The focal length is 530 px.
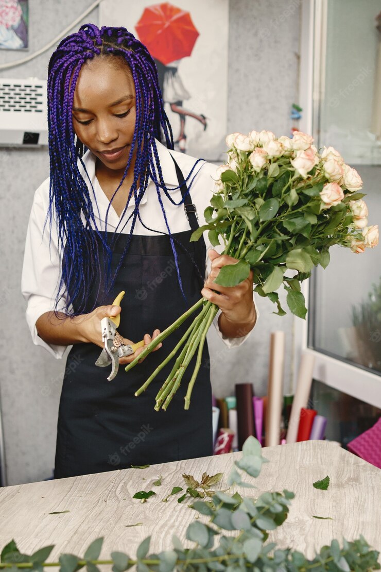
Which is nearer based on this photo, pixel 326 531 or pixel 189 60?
pixel 326 531

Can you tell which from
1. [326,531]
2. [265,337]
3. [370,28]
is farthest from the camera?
[265,337]

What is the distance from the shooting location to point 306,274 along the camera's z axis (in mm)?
1079

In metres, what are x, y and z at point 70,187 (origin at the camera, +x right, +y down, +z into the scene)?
(-0.31, -0.26, 1.37)

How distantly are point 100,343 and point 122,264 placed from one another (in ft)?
0.84

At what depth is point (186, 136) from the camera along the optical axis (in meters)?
2.39

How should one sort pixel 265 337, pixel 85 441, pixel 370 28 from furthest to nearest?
pixel 265 337, pixel 370 28, pixel 85 441

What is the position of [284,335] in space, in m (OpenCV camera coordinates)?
(0.45, 0.24, 2.54)

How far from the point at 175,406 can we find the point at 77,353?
0.31 metres

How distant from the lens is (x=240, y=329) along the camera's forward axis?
1.33 meters

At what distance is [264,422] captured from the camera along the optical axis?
2.52 meters

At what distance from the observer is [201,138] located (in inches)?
94.8

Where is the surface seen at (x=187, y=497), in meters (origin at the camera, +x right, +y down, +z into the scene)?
(-0.01, 0.40, 1.00)

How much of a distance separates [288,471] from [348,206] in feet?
1.81

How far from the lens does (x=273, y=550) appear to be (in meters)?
0.77

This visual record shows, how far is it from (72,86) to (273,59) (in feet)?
5.18

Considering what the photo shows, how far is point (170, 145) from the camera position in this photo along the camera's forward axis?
1.49 meters

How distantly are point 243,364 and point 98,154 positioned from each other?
1593mm

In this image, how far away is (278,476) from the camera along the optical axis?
3.53ft

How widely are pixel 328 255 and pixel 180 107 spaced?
154 cm

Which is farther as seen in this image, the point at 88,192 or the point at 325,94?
the point at 325,94

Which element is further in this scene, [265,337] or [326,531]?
[265,337]

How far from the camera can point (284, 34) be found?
2508 mm
